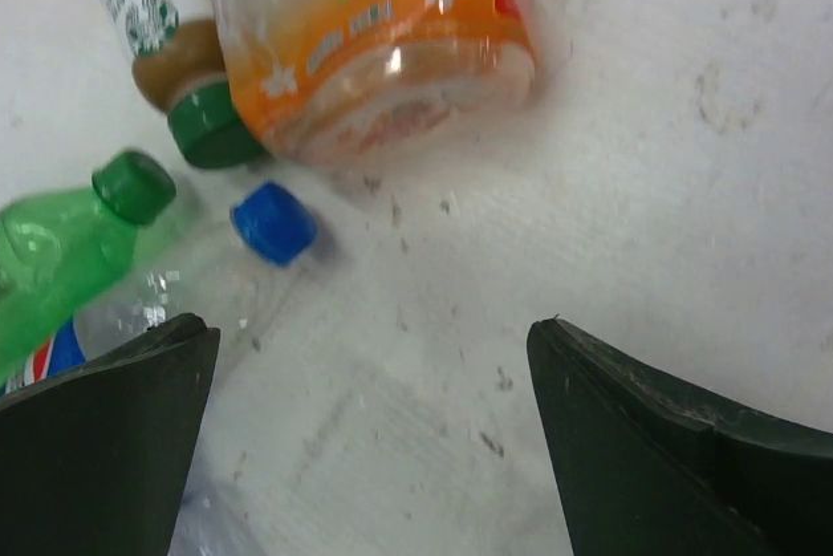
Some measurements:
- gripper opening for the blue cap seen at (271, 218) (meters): 0.028
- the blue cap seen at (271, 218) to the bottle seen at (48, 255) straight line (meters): 0.105
